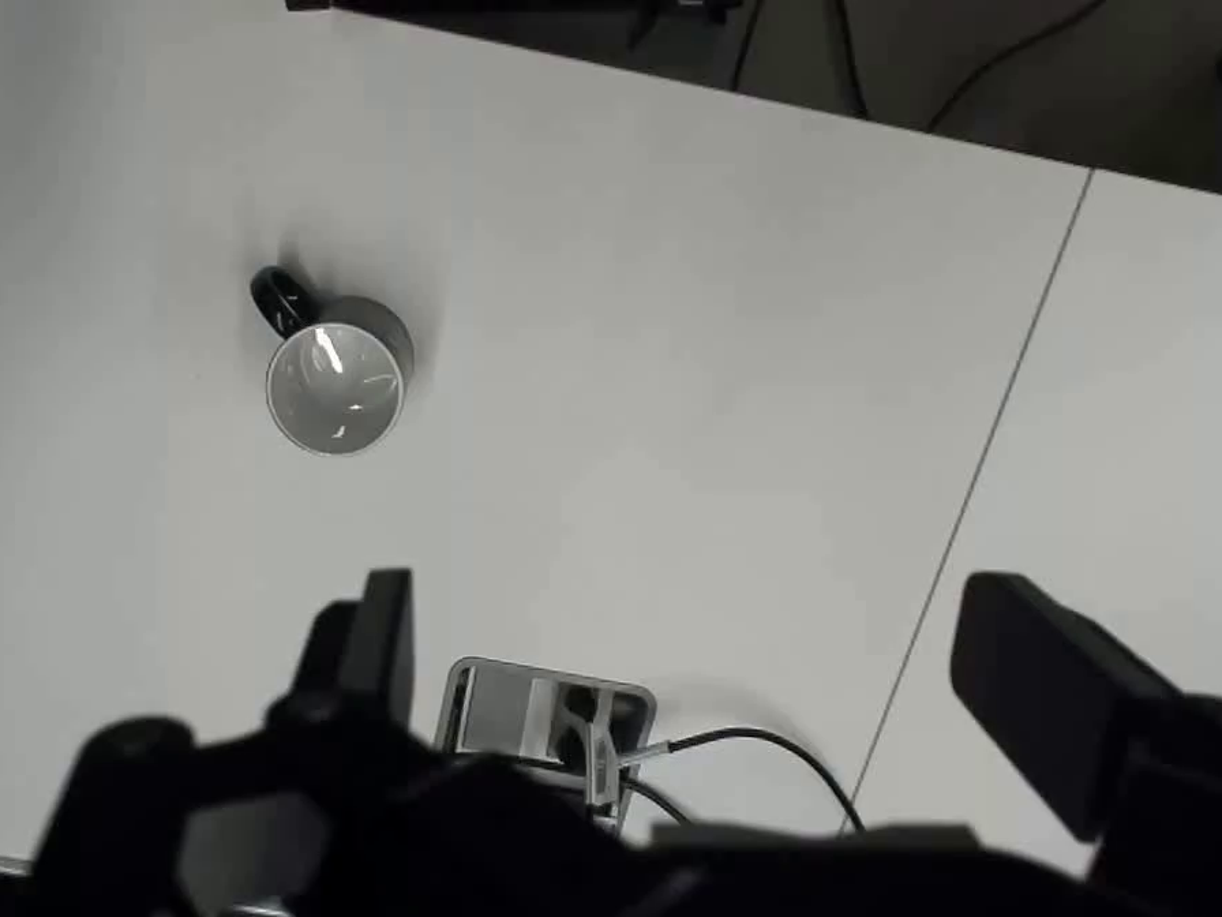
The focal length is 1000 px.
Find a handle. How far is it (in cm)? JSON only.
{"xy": [285, 302], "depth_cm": 59.0}
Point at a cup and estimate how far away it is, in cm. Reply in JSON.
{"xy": [347, 352], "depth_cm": 61.9}
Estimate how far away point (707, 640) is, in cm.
75.4
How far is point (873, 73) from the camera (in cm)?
127.6
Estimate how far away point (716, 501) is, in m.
0.717
